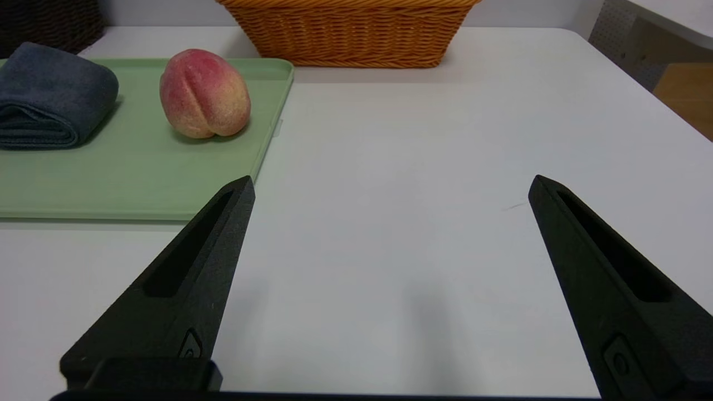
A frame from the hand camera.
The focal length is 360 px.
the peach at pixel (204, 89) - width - 69 millimetres
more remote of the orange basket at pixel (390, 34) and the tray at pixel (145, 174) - the orange basket
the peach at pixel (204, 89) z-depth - 287 millimetres
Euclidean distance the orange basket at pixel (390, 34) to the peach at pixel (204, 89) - 226 millimetres
